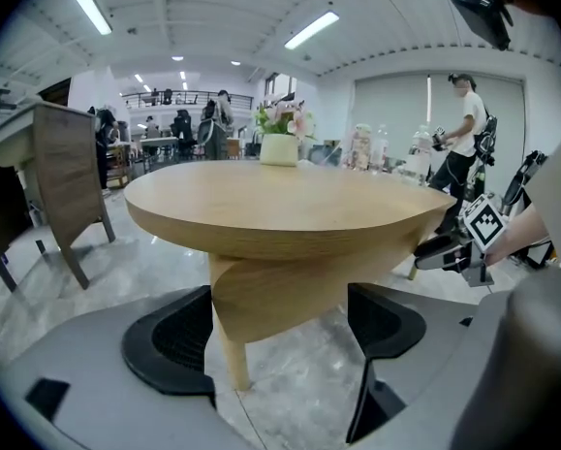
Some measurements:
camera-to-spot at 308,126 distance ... 0.28 m.
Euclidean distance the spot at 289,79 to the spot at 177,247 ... 6.71 m.
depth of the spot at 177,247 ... 0.69 m.
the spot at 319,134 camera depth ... 3.43 m.
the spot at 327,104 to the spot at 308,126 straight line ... 4.10 m.
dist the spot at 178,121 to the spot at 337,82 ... 3.88 m.
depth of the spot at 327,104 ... 2.98 m.
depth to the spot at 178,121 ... 2.45 m.
